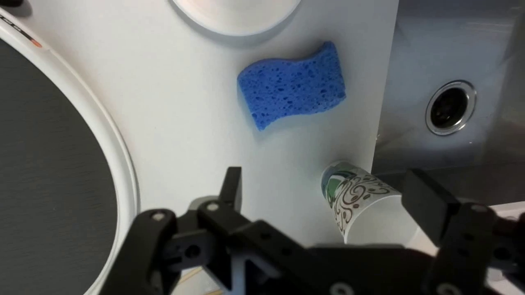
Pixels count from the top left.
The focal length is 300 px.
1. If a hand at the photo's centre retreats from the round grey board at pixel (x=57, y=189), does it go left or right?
Right.
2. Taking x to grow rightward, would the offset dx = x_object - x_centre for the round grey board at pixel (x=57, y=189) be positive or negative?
Negative.
